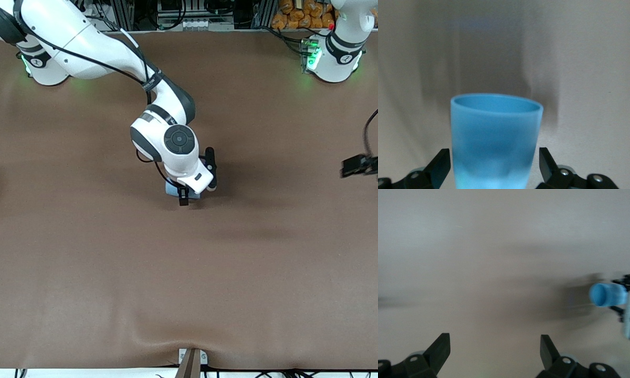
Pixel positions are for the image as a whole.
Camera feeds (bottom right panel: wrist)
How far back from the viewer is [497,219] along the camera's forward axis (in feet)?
1.368

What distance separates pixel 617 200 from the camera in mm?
454

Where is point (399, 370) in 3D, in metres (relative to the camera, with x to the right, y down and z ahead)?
(-0.070, 0.058, 0.102)

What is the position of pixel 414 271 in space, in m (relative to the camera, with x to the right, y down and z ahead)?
(-0.244, -0.033, 0.420)

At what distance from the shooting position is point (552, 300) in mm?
512

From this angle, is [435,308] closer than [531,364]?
Yes

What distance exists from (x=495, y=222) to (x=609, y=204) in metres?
0.344

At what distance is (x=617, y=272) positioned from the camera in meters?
0.524

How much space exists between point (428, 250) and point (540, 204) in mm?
328

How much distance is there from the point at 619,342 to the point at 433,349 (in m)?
0.743

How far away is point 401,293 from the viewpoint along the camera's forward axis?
1.414 ft

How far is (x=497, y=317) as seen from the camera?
1.633 ft

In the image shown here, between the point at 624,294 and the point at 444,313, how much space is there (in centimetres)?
51.5

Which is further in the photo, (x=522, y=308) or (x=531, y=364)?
(x=531, y=364)

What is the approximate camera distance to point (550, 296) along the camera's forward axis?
0.508 meters

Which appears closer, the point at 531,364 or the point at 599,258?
the point at 599,258

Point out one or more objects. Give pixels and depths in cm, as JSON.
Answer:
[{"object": "cup", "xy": [607, 294], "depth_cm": 43.2}]

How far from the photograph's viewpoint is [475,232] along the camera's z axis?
1.368 ft
